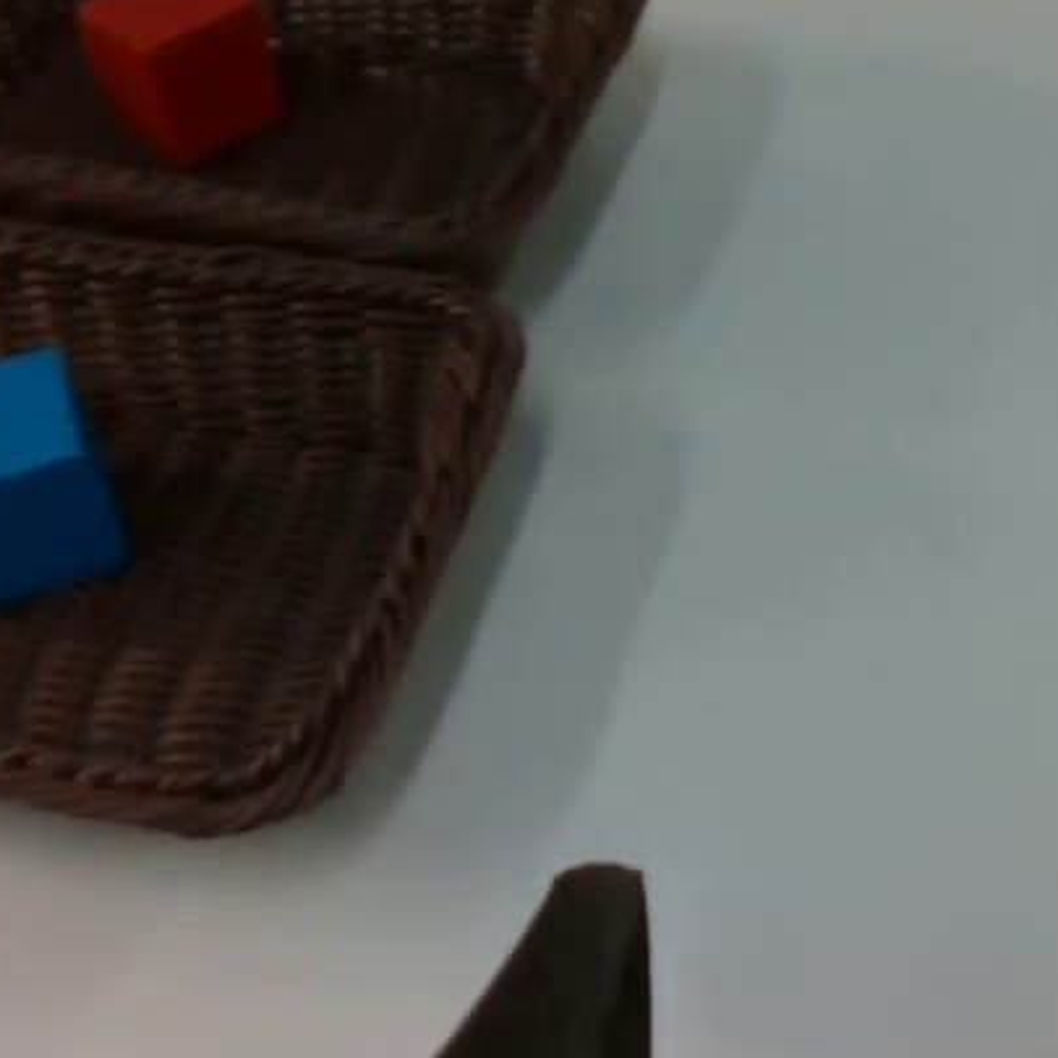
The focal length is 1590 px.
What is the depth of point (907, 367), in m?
0.557
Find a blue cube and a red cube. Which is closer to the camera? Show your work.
Blue cube: pixel (3, 487), depth ≈ 45.4 cm
Red cube: pixel (178, 50), depth ≈ 57.9 cm
Compare the depths: 45.4 < 57.9
Closer: blue cube
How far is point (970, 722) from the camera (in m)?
0.462
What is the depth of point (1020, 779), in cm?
44.8
